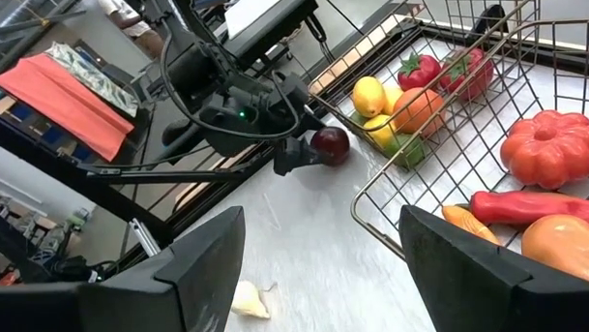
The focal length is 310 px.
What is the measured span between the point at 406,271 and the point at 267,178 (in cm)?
37.1

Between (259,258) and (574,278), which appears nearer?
(574,278)

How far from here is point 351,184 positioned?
0.515 m

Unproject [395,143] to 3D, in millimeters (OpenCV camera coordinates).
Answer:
(147, -33, 461)

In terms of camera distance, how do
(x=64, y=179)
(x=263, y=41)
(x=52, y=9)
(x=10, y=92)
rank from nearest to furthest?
(x=64, y=179) < (x=263, y=41) < (x=10, y=92) < (x=52, y=9)

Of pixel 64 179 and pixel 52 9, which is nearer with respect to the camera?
pixel 64 179

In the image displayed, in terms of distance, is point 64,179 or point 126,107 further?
point 126,107

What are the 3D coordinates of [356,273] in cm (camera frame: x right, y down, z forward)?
(8.0, 13.9, 40.7)

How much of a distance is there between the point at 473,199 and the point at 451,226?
0.964 ft

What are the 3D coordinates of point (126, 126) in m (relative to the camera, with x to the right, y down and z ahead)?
(-2.013, -0.474, 3.726)

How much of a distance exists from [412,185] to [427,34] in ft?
1.278

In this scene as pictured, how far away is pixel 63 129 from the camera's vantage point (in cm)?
325.8

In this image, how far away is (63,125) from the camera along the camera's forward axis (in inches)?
126.95

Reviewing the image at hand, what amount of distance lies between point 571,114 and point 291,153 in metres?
0.319

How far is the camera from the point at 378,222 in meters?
0.438

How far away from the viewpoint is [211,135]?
40.8cm

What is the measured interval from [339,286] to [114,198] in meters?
0.494

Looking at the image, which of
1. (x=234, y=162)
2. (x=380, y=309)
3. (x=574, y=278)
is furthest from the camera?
(x=234, y=162)

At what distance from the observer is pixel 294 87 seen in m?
0.453

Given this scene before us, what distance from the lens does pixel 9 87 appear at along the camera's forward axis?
2994mm

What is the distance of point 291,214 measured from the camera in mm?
554

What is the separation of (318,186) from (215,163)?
1.291ft

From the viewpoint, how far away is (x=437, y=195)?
409 millimetres
